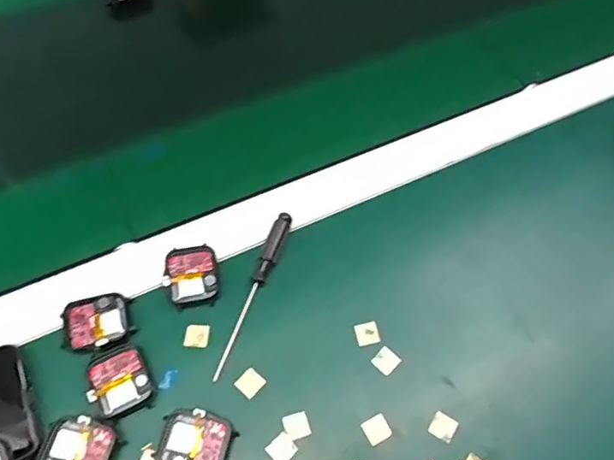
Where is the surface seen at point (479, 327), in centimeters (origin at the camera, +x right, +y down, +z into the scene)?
(12.9, 7.3, 39.0)

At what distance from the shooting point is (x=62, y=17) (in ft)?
3.961

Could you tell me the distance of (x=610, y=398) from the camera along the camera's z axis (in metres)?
0.375

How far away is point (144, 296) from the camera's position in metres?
0.389

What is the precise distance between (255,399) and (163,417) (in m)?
0.060

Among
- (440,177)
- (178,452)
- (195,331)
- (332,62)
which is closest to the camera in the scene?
(178,452)

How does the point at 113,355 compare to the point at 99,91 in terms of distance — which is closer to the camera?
the point at 113,355

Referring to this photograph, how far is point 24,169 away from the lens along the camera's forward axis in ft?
4.515

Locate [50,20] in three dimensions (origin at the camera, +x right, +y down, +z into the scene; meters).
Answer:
(-0.561, -0.462, 1.204)

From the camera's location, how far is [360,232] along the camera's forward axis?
0.414 meters

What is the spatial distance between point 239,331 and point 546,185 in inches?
11.32

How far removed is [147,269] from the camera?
0.398m

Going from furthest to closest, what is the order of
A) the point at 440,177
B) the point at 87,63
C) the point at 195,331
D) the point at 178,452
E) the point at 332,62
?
the point at 87,63, the point at 332,62, the point at 440,177, the point at 195,331, the point at 178,452

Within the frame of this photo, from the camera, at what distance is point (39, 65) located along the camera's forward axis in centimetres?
125.9

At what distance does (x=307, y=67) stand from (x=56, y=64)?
589 mm

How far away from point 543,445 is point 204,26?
1.084 meters

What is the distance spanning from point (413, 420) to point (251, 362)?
117 mm

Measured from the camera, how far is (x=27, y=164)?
53.65 inches

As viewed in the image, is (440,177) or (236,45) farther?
(236,45)

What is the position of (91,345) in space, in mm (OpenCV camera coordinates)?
(-147, 79, 371)

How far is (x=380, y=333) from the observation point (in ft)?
1.248

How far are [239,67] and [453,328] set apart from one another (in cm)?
99.1
